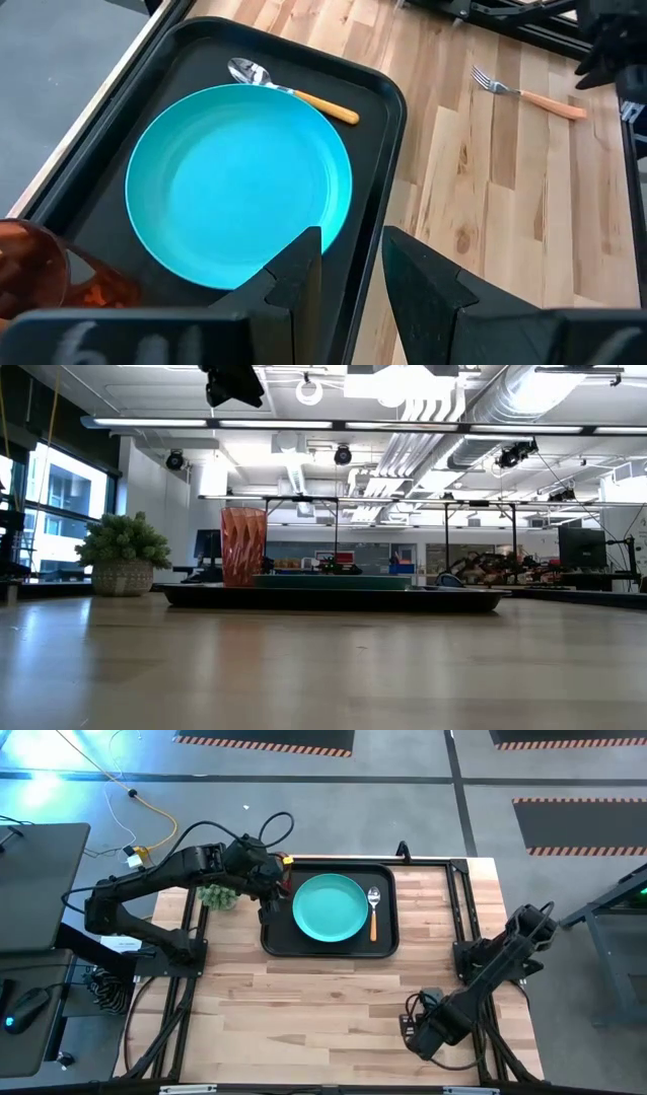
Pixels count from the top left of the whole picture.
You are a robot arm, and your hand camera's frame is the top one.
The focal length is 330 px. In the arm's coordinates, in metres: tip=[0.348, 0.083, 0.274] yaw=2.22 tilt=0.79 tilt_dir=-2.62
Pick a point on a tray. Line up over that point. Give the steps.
Tray: pixel (380, 120)
Going straight down, the gripper lands at: (304, 309)
Error right in the image ~ 0.102 m
Error up in the image ~ 0.257 m
Image right, in the arm's axes = (cos(yaw), sin(yaw)) = (cos(2.22), sin(2.22)) = (-0.605, 0.797)
Image up, in the arm's axes = (-sin(yaw), cos(yaw)) = (-0.797, -0.605)
Move = error right * image right + error up * image up = 0.102 * (-0.605, 0.797) + 0.257 * (-0.797, -0.605) = (-0.267, -0.074) m
New position = tip + move = (0.348, 0.083) + (-0.267, -0.074) = (0.081, 0.009) m
Distance to move = sqrt((-0.267)**2 + (-0.074)**2) = 0.277 m
Lined up before the move (within 0.02 m)? 0.277 >= 0.02, so no
